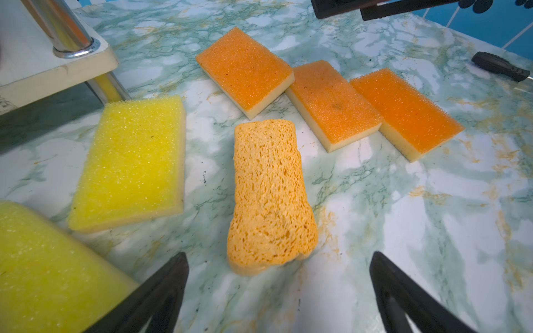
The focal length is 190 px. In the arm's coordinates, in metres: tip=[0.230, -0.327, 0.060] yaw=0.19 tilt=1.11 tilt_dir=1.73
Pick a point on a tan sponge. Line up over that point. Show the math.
Tan sponge: pixel (273, 236)
Where the gripper would land: (274, 268)
Offset right in the image ≈ -0.001 m
Offset up in the image ≈ 0.016 m
Image right, in the arm's axes = (cos(yaw), sin(yaw)) = (cos(0.19), sin(0.19)) = (0.982, 0.189)
Image up, in the arm's axes = (-sin(yaw), cos(yaw)) = (-0.189, 0.982)
Move = offset right · image right + offset up · image up = -0.001 · (0.982, 0.189) + 0.016 · (-0.189, 0.982) = (-0.004, 0.016) m
New position = tip + move = (0.230, -0.327) + (-0.004, 0.016) = (0.226, -0.311) m
Length of the move = √((-0.004)² + 0.016²) = 0.016 m
Lined up before the move (within 0.02 m)? 0.016 < 0.02, so yes
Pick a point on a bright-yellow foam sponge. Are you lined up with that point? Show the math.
Bright-yellow foam sponge: pixel (130, 186)
Where the gripper would land: (274, 268)
Offset right in the image ≈ -0.107 m
Offset up in the image ≈ 0.051 m
Image right, in the arm's axes = (cos(yaw), sin(yaw)) = (cos(0.19), sin(0.19)) = (0.982, 0.189)
Image up, in the arm's axes = (-sin(yaw), cos(yaw)) = (-0.189, 0.982)
Move = offset right · image right + offset up · image up = -0.107 · (0.982, 0.189) + 0.051 · (-0.189, 0.982) = (-0.115, 0.030) m
New position = tip + move = (0.230, -0.327) + (-0.115, 0.030) = (0.115, -0.297) m
Length of the move = √((-0.115)² + 0.030²) = 0.119 m
Lined up (within 0.02 m)? 0.119 ≥ 0.02, so no
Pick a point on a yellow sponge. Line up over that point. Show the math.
Yellow sponge: pixel (62, 287)
Where the gripper would land: (274, 268)
Offset right in the image ≈ -0.118 m
Offset up in the image ≈ -0.007 m
Image right, in the arm's axes = (cos(yaw), sin(yaw)) = (cos(0.19), sin(0.19)) = (0.982, 0.189)
Image up, in the arm's axes = (-sin(yaw), cos(yaw)) = (-0.189, 0.982)
Move = offset right · image right + offset up · image up = -0.118 · (0.982, 0.189) + (-0.007) · (-0.189, 0.982) = (-0.115, -0.029) m
New position = tip + move = (0.230, -0.327) + (-0.115, -0.029) = (0.115, -0.356) m
Length of the move = √((-0.115)² + (-0.029)²) = 0.119 m
Lined up before the move (within 0.02 m)? 0.119 ≥ 0.02, so no
